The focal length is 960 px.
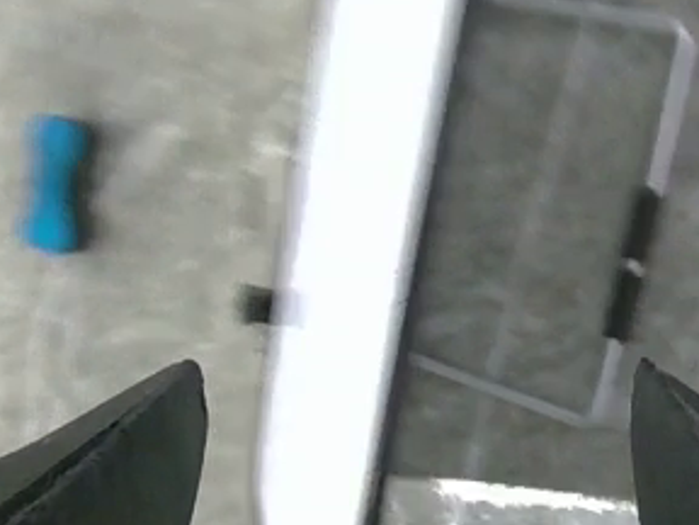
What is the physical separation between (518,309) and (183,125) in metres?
0.203

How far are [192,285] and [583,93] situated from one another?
0.226 m

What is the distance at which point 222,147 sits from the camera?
470mm

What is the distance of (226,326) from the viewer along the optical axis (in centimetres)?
47.5

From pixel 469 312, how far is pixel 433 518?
0.092 meters

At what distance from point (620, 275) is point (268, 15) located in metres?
0.207

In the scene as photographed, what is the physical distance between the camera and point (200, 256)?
483 millimetres

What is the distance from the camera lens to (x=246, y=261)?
46.4cm

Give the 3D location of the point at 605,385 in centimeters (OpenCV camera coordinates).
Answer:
(9.8, 4.7, 35.5)

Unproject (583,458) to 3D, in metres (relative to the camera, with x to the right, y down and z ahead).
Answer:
(0.091, 0.076, 0.362)

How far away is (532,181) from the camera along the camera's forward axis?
36.8cm

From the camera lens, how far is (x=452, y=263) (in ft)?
1.289

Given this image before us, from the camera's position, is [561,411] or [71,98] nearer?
[561,411]

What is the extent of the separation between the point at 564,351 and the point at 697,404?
0.809 ft

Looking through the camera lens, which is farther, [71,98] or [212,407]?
[71,98]

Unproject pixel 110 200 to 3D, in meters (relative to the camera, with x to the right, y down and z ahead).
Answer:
(-0.126, -0.033, 0.522)

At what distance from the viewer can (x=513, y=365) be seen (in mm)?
379

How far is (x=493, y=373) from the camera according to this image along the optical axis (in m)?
0.385

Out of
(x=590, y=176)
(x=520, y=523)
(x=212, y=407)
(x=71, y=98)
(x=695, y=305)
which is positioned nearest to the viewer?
(x=695, y=305)

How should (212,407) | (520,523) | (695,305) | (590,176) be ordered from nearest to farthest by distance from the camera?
(695,305)
(590,176)
(520,523)
(212,407)

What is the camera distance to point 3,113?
22.58 inches

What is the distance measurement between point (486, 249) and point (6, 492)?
301 millimetres
